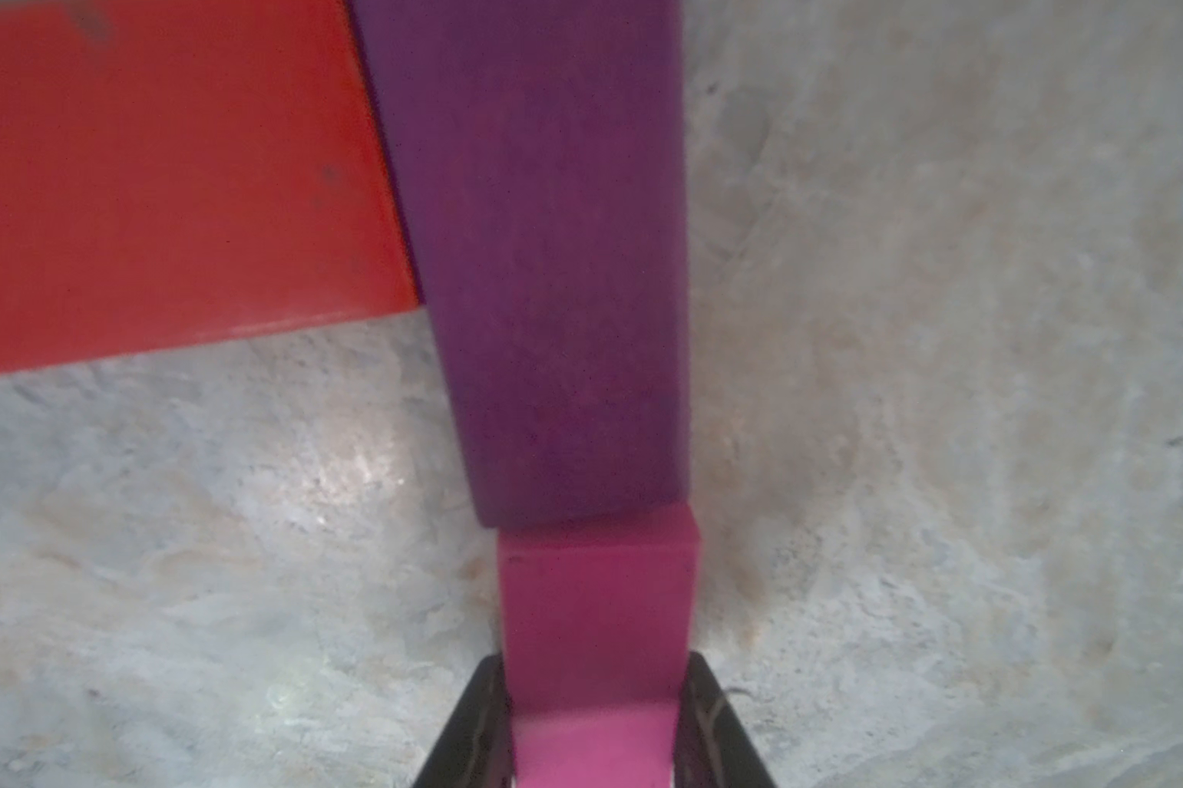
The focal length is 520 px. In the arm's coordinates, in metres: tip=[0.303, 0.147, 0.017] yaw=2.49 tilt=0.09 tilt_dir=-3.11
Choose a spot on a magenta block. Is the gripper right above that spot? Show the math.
Magenta block: at (596, 611)
Spot straight below the gripper: (594, 670)
Gap right in the image: about -0.001 m
Gap up in the image: about 0.026 m
Image right, in the arm's axes = (cos(yaw), sin(yaw)) = (cos(2.49), sin(2.49)) = (-0.795, 0.606)
Image up, in the arm's axes = (-sin(yaw), cos(yaw)) = (-0.606, -0.795)
Move = gap right * image right + gap up * image up = -0.001 * (-0.795, 0.606) + 0.026 * (-0.606, -0.795) = (-0.015, -0.021) m
Goal = tip + move = (0.303, 0.147) + (-0.015, -0.021) = (0.288, 0.126) m
Distance to move = sqrt((-0.015)^2 + (-0.021)^2) = 0.026 m
Lined up (within 0.02 m)? 0.026 >= 0.02, so no
